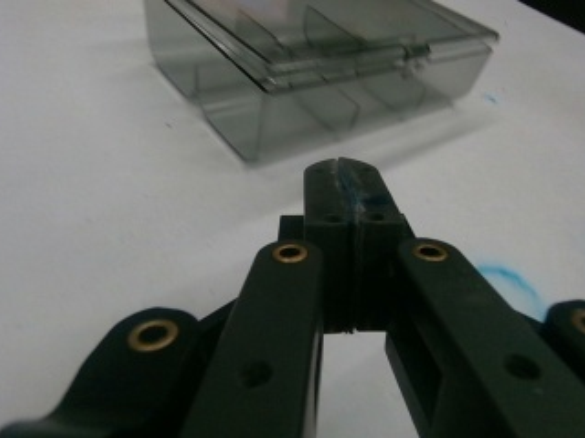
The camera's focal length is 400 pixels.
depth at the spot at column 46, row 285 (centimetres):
14
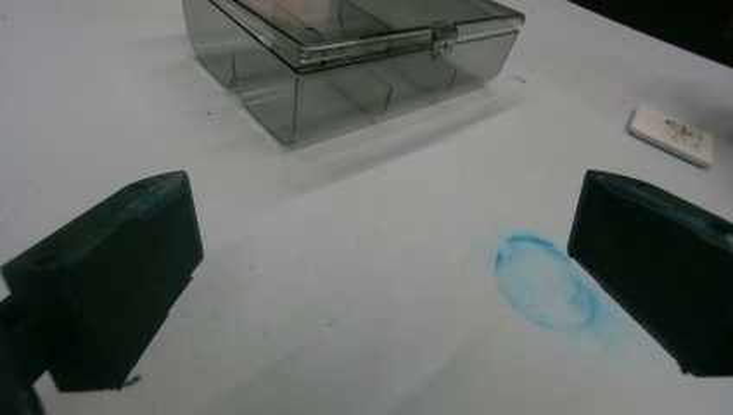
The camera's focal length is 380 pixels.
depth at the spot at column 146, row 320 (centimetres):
7
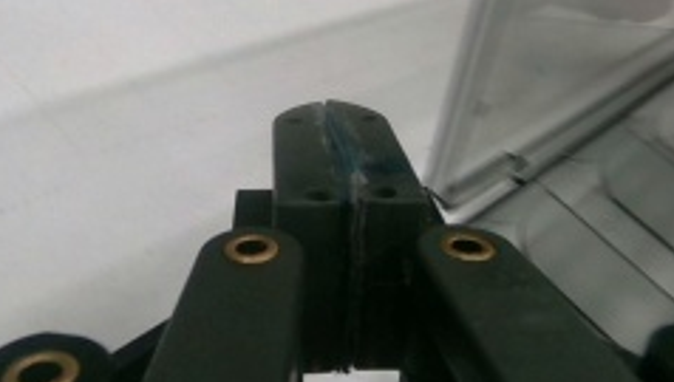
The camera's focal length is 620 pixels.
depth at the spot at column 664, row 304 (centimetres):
21
